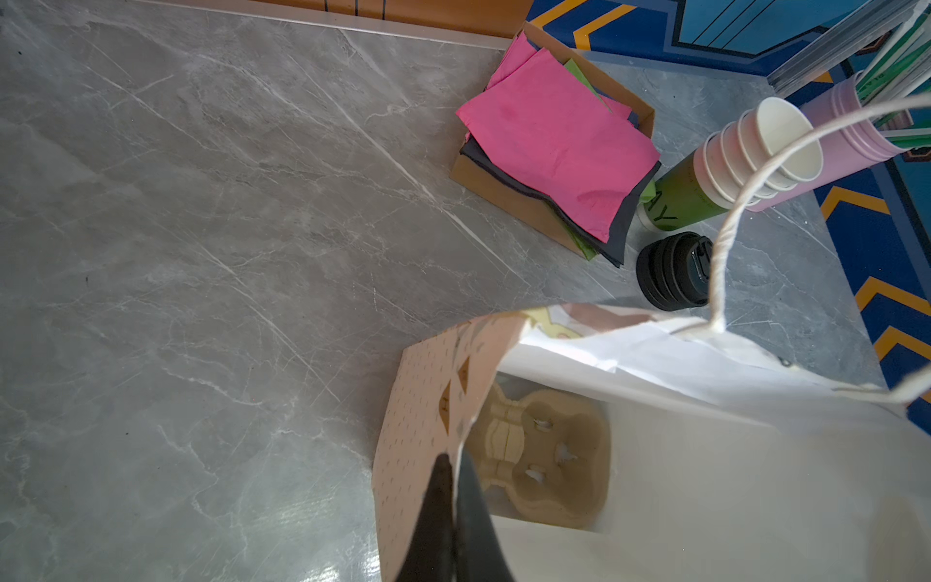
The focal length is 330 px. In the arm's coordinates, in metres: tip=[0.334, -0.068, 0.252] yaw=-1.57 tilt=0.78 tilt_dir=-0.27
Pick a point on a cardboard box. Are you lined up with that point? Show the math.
Cardboard box: pixel (528, 209)
Where the gripper would land, going straight down: (387, 411)
Offset right in the picture ~ 0.151 m
Offset up in the picture ~ 0.208 m
Picture right, in the arm's axes = (cos(yaw), sin(yaw)) = (cos(-1.57), sin(-1.57)) = (0.001, -1.000)
Picture up, in the arm's axes = (-sin(yaw), cos(yaw)) = (1.000, 0.001)
Move = offset right * picture right + offset up * picture up = 0.151 * (0.001, -1.000) + 0.208 * (1.000, 0.001) = (0.208, -0.151) m
Goal = tip + move = (0.334, -0.068) + (0.208, -0.151) = (0.542, -0.219) m
Distance to move = sqrt(0.208**2 + (-0.151)**2) = 0.257 m
Lined up (within 0.02 m)? 0.257 >= 0.02, so no
